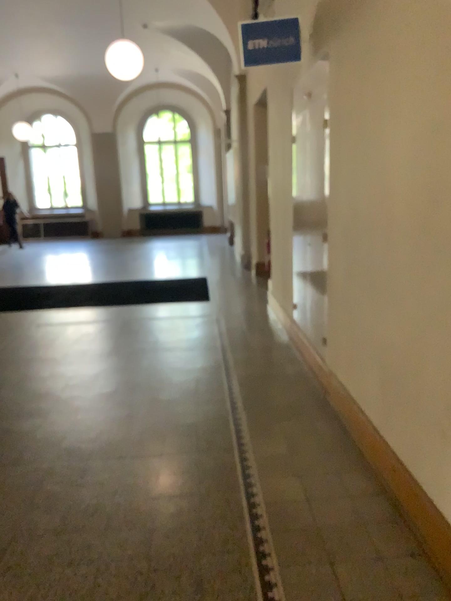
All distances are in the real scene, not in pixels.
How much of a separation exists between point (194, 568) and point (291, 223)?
8.69 ft

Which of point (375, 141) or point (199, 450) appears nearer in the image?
point (375, 141)

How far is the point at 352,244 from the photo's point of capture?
2.79 m

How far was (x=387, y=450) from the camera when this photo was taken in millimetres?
2334

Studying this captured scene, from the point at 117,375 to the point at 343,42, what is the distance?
9.24 ft

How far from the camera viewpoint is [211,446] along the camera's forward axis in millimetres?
2875

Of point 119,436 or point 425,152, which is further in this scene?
point 119,436

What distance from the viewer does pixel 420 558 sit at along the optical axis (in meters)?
1.96

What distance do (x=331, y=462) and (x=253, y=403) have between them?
0.86m

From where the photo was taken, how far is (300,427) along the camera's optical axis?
3061mm

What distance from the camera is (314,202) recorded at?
3.73 metres

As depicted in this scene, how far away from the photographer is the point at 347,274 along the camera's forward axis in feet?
9.55

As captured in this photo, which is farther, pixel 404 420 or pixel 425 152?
pixel 404 420

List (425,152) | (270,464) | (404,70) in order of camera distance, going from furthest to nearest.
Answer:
(270,464), (404,70), (425,152)

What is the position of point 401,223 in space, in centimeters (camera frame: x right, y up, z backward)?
(73, 29, -210)

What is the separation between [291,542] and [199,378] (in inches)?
76.9

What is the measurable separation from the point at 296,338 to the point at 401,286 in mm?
2263

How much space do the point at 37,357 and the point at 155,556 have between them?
116 inches

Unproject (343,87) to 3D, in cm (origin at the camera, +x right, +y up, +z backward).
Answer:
(65, 113, -279)

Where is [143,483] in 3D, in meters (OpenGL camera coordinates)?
(-0.40, -0.94, -2.54)

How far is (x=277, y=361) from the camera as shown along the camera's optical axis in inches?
167

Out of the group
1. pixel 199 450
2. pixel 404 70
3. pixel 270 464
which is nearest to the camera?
pixel 404 70

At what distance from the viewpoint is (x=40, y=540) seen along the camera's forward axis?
7.07 ft
